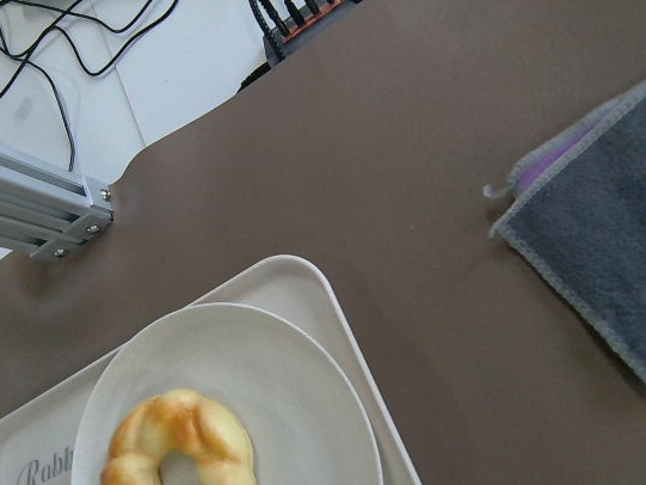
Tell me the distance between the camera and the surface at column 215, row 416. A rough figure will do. I'd say 31 cm.
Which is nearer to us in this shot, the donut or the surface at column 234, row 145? the donut
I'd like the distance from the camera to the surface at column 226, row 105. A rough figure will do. The surface at column 226, row 105 sits about 39 cm away.
